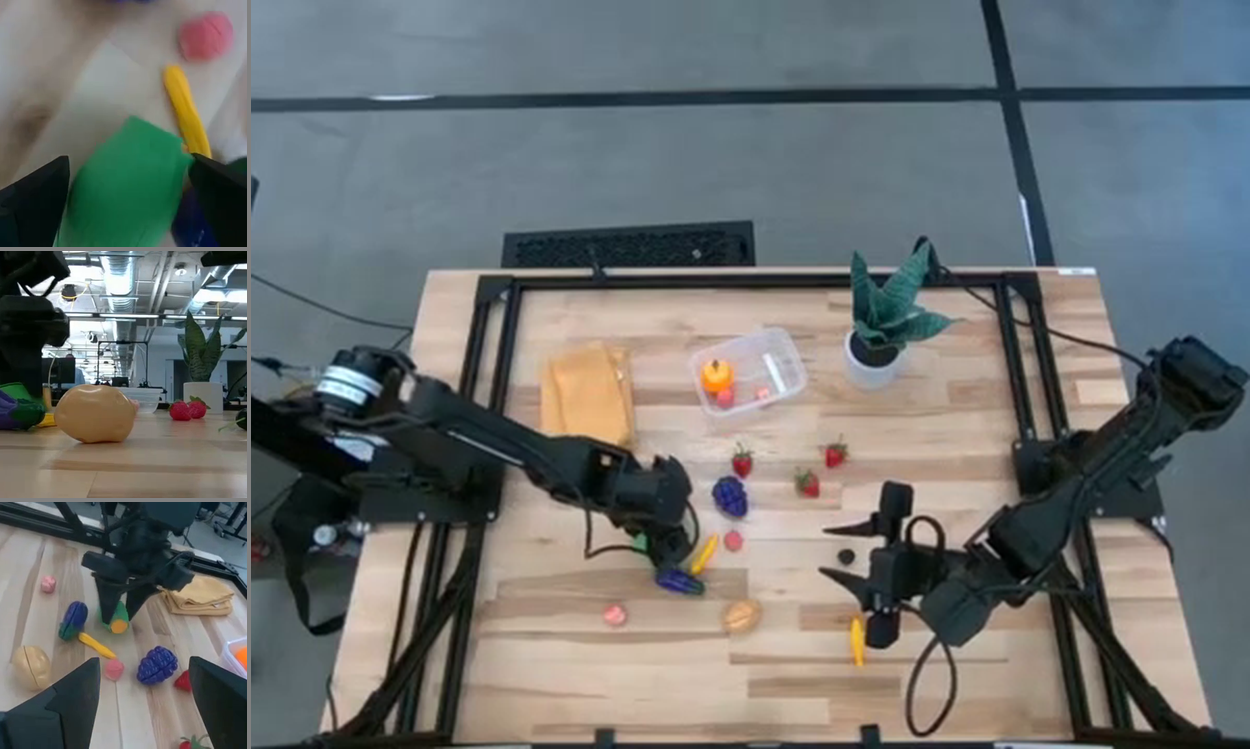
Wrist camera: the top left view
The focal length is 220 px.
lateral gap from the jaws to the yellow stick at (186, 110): right: 0.036 m
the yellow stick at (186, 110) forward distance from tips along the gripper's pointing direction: 0.031 m
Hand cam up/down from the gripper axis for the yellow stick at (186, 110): up
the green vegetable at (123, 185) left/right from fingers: left: 0.004 m
